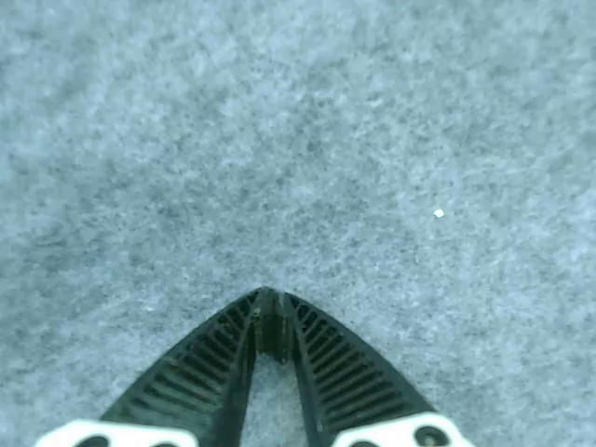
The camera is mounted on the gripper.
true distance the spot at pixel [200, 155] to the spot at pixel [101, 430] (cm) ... 7
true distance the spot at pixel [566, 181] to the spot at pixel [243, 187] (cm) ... 9
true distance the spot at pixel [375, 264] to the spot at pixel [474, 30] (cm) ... 7
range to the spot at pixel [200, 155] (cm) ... 11
